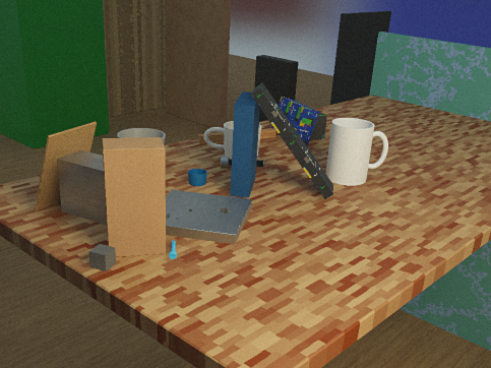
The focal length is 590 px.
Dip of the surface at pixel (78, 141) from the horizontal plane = 70°
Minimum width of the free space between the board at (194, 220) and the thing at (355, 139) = 218 mm
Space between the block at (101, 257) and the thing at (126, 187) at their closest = 10 mm
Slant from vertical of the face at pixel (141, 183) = 0°
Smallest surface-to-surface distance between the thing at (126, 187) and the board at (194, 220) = 14 mm
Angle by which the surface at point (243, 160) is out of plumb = 0°
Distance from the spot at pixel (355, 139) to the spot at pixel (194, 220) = 372 mm
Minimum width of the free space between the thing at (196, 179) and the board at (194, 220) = 67 mm
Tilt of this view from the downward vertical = 69°
